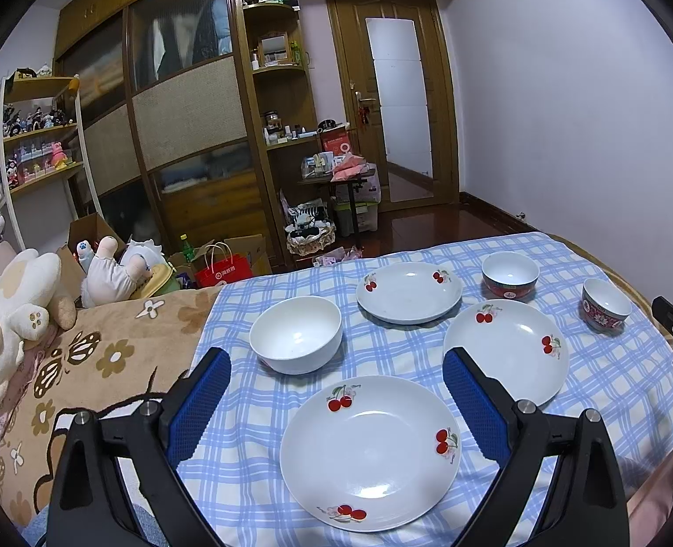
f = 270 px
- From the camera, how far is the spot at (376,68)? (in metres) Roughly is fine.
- Approximately 1.62 m.
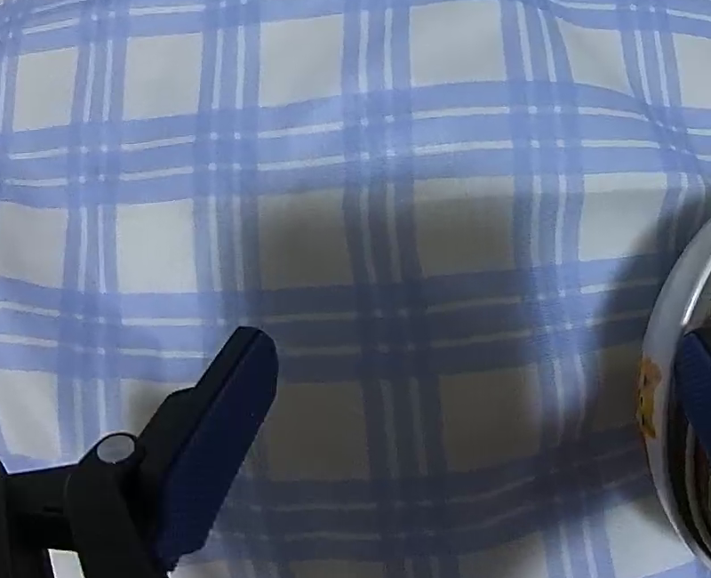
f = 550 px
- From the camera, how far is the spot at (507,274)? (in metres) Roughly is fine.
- Approximately 0.15 m.
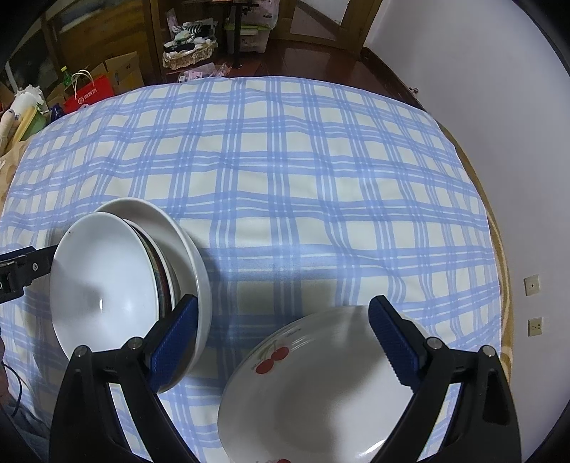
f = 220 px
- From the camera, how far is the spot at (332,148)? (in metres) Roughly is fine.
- Approximately 0.24 m.
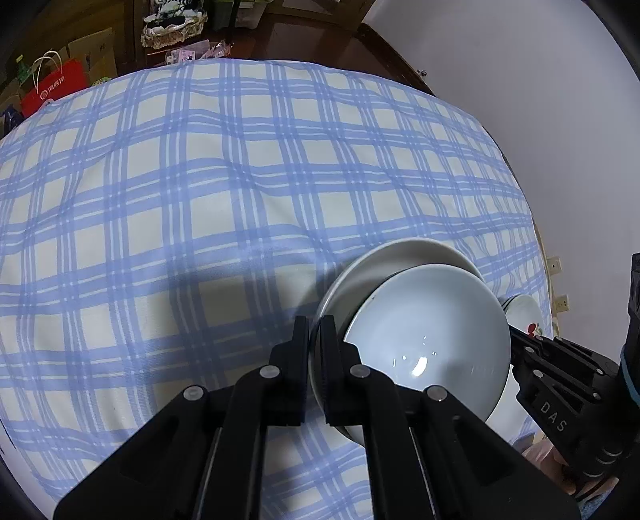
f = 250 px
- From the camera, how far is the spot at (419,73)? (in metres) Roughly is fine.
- Approximately 1.13 m.
